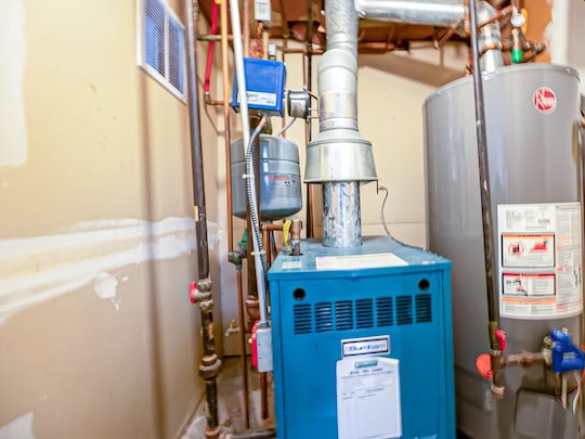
Confirm or deny: the warning label on water heater @ (540, 260) is wider than 0.2 m.
[A] Yes
[B] No
Answer: [A] Yes
How long is the copper pipe @ (229, 208) physically?
[A] 0.99 m
[B] 1.42 m
[C] 2.04 m
[D] 2.91 m
Answer: [C] 2.04 m
i need the depth for the copper pipe @ (229, 208)
[A] 0.94 m
[B] 1.63 m
Answer: [B] 1.63 m
Could you estimate how far the warning label on water heater @ (540, 260) is from the camera?
[A] 1.31 m
[B] 0.51 m
[C] 0.82 m
[D] 2.11 m
Answer: [A] 1.31 m
The metal flue pipe @ (339, 124) — depth?
[A] 3.15 m
[B] 6.76 m
[C] 1.47 m
[D] 14.51 m
Answer: [C] 1.47 m
What is the true 3D distance from the copper pipe @ (229, 208) to the warning label on water heater @ (540, 260)?
[A] 2.04 m
[B] 1.30 m
[C] 0.83 m
[D] 3.20 m
Answer: [B] 1.30 m
